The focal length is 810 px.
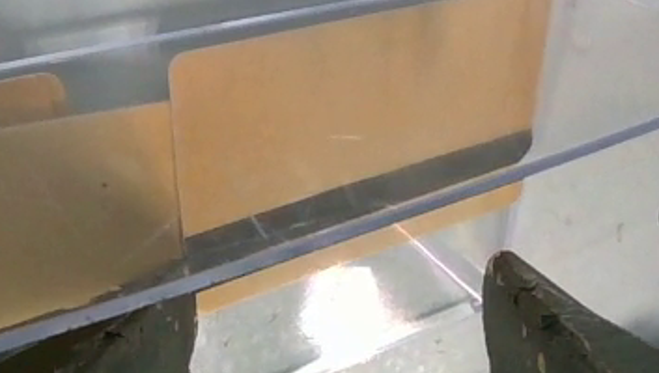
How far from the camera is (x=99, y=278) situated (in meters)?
0.145

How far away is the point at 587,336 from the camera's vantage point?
0.103 meters

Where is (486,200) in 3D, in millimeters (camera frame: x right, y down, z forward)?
(38, 3, 197)

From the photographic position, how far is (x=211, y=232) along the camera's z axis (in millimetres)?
154

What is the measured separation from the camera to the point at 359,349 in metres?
0.197

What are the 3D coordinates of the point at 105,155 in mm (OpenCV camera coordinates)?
(-38, -5, 136)

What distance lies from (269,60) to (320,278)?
56 millimetres

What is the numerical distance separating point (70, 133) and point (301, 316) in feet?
0.237

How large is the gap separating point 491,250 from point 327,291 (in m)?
0.050

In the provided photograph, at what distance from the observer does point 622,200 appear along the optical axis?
22.8 cm

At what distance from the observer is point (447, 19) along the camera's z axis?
0.161 m

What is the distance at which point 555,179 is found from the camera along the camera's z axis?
8.15 inches

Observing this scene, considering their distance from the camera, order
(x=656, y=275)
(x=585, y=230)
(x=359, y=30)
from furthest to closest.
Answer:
1. (x=656, y=275)
2. (x=585, y=230)
3. (x=359, y=30)

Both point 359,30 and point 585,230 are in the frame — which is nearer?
point 359,30

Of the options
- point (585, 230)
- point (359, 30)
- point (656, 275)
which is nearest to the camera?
point (359, 30)

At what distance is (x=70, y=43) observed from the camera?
125 mm

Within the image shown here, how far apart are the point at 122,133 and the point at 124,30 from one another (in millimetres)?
18

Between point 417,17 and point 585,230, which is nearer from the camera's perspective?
point 417,17

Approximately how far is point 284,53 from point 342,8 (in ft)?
0.045

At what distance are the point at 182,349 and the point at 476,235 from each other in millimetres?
89

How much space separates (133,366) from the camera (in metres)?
0.107

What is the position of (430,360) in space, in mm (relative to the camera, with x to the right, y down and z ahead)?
(27, 47, 215)
